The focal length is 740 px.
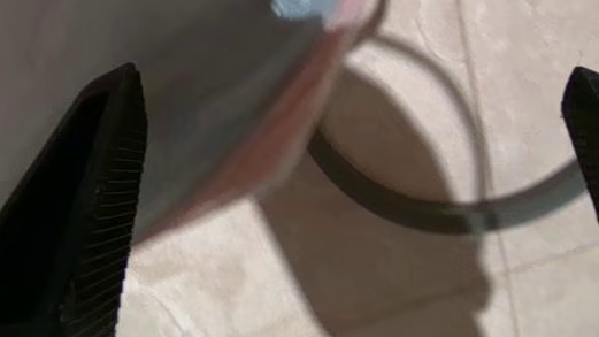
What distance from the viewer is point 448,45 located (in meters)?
0.45

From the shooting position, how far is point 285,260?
1.592 feet

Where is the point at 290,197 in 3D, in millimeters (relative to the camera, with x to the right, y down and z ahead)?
(-5, 17, 471)

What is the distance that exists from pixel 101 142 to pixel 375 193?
1.261 feet

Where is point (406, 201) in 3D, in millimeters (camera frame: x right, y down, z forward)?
(70, 21, 484)

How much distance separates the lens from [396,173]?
0.48 m

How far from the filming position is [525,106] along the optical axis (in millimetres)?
474

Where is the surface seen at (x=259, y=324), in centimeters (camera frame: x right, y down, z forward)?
(-2.6, 10.3, 50.0)

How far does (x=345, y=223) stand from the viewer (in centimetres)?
48.4

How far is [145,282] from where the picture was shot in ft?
1.56

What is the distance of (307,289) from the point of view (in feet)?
1.63

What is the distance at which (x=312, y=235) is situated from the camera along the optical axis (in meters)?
0.48

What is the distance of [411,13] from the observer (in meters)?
0.44
